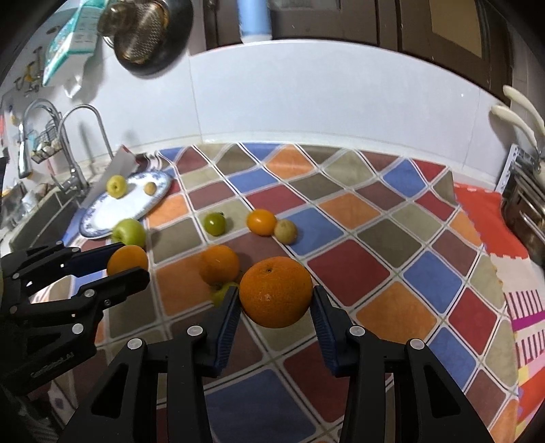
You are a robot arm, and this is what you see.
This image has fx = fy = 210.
**Question:** What depth does the camera see the spot at (309, 134) at?
**Answer:** about 362 mm

**Question:** Does the spot at (311, 97) fall at a range of less than 780 mm from the camera?
**Answer:** yes

**Question:** How far is the spot at (128, 318) beyond the spot at (135, 280) as seen from the camera?
**Answer:** about 55 mm

**Question:** How far is the spot at (311, 97) located from the spot at (135, 280)?
**Answer:** about 372 mm

